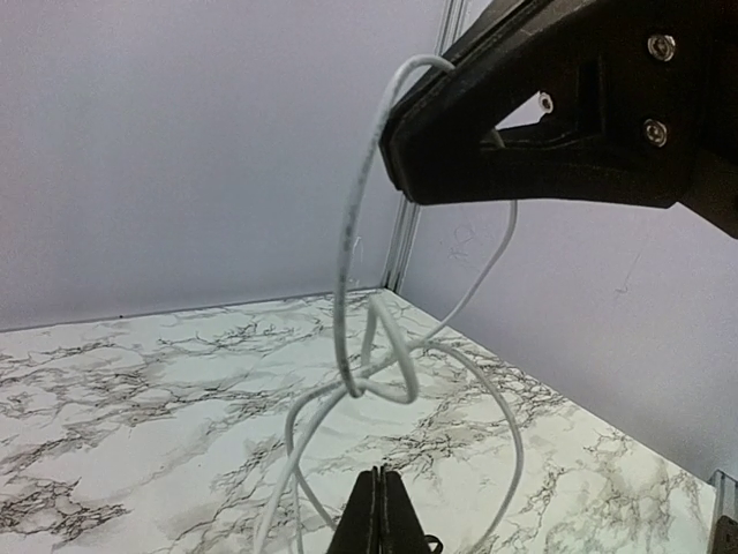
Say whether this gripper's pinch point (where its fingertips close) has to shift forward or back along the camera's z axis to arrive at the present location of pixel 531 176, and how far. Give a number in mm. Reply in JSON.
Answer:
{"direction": "back", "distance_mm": 17}

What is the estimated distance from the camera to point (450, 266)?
2.446 ft

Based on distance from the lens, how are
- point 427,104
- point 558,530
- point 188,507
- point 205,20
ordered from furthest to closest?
1. point 205,20
2. point 558,530
3. point 188,507
4. point 427,104

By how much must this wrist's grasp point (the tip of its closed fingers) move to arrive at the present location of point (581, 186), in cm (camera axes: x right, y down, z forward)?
(4.6, -7.6, -1.4)

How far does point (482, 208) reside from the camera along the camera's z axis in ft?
2.24

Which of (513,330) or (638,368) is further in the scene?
(513,330)

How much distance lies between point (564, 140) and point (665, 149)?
2.6cm

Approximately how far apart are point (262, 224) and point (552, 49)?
0.59 m

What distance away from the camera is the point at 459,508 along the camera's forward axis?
1.012 ft

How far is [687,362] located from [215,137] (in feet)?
2.46

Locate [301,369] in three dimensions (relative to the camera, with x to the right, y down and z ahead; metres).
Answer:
(-0.093, 0.106, 0.471)

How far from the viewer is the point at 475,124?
0.06m

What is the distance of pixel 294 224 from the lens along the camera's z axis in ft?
2.10

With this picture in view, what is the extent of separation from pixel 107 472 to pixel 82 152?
0.38 m

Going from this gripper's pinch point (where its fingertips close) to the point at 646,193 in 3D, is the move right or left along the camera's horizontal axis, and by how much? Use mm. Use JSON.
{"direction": "right", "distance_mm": 67}

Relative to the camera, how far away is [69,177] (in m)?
0.38

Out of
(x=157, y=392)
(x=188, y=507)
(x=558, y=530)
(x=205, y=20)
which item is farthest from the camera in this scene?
(x=205, y=20)

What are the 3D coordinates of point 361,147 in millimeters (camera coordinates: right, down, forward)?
(-26, -245, 664)

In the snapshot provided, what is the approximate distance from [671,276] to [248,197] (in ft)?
2.10

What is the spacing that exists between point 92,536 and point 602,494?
48.3cm

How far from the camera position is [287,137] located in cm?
56.8

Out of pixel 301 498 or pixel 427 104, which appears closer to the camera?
pixel 427 104

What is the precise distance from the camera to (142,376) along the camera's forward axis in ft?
1.24

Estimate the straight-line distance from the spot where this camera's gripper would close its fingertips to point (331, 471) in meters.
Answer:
0.27

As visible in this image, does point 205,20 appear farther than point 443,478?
Yes

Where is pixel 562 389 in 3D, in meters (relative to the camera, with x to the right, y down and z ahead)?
(0.308, 0.173, 0.580)

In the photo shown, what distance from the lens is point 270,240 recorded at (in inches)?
24.54
